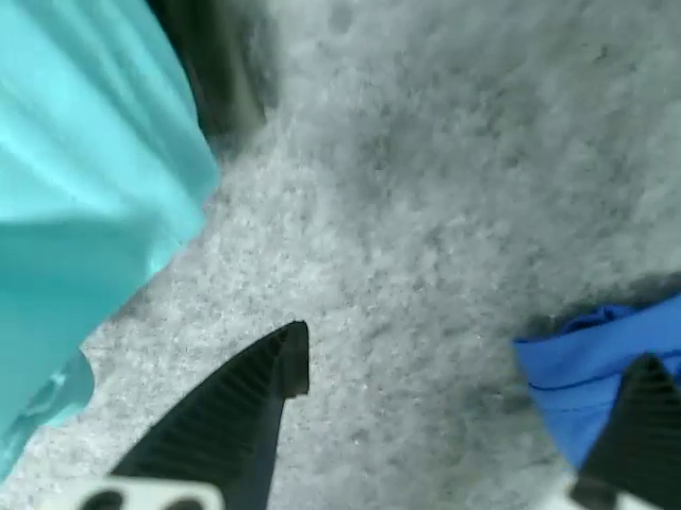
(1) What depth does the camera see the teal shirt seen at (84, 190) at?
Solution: It's roughly 9.5 cm from the lens.
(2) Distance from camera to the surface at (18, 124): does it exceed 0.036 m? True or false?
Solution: True.
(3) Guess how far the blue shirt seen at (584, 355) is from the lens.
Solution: Estimated at 15.7 cm.
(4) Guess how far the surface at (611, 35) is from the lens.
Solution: Around 12.7 cm.
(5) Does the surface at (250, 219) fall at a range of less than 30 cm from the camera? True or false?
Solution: True.
